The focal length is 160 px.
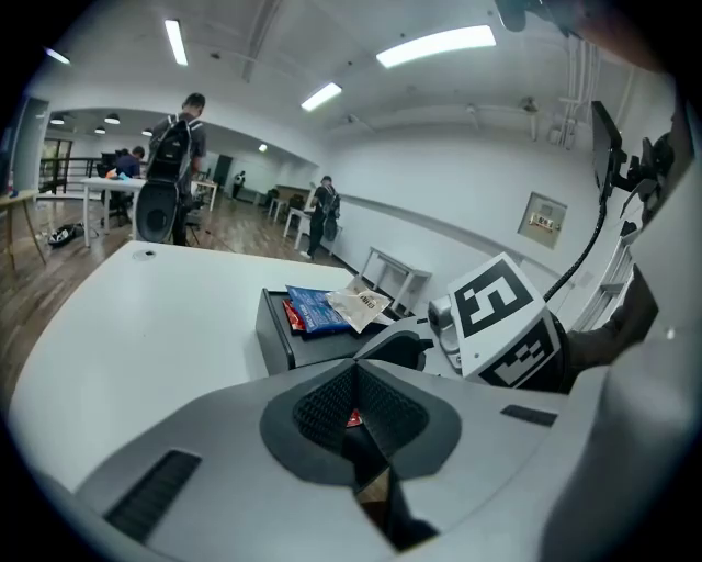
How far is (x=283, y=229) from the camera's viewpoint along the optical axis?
13.846ft

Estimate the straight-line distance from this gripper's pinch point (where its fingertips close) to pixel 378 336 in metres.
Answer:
0.094

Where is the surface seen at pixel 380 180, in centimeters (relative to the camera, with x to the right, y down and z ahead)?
(49.9, -181.6, 277.2)

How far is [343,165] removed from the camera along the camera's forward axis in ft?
11.387

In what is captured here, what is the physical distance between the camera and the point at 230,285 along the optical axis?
1.048ft

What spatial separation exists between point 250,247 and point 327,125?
3577mm

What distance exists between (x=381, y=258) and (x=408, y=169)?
1.610 m

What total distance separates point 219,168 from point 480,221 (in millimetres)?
6568

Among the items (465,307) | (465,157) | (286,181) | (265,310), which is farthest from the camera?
(286,181)

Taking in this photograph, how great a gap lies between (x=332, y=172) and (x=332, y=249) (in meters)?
2.006

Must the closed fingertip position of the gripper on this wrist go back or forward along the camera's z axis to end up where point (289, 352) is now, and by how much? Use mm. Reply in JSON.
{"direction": "forward", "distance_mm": 39}

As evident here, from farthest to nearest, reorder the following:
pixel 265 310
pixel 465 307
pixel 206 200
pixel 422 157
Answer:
pixel 206 200
pixel 422 157
pixel 265 310
pixel 465 307

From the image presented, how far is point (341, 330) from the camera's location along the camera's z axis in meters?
0.229

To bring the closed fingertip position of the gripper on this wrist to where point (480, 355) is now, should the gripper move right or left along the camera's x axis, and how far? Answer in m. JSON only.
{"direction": "right", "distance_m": 0.067}

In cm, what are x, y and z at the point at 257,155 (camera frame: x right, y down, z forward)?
(-301.5, -390.8, 408.0)

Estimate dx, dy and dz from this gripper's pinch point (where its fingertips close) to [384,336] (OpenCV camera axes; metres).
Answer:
(0.030, 0.016, 0.083)

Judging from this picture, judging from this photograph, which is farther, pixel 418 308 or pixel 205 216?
pixel 205 216

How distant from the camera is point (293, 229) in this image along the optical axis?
14.106ft

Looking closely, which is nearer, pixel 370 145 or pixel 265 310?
pixel 265 310

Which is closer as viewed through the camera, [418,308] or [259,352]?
[259,352]

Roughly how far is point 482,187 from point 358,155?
2.659 metres

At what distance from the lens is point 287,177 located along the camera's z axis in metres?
4.626

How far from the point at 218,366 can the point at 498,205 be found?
258.0 cm

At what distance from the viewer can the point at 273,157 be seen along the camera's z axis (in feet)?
14.338

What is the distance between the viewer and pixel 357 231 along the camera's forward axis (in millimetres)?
3217

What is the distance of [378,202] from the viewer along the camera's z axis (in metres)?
2.808

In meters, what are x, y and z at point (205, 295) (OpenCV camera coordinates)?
(-0.284, 0.032, 0.258)
